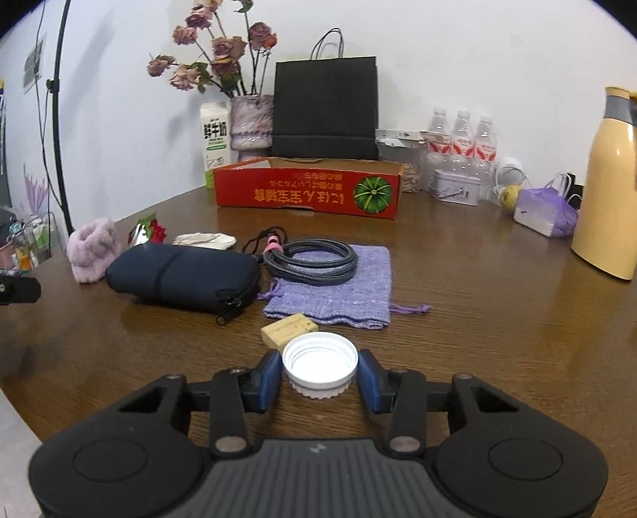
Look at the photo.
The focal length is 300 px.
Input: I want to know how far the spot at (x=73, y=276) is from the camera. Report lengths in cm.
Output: 28.2 cm.
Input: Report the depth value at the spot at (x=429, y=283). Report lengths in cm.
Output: 27.0 cm.
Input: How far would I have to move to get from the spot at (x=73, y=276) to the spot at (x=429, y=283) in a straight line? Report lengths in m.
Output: 0.420 m.
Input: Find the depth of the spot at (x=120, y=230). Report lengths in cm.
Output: 43.6 cm.
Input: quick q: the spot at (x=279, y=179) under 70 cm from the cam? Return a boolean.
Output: True
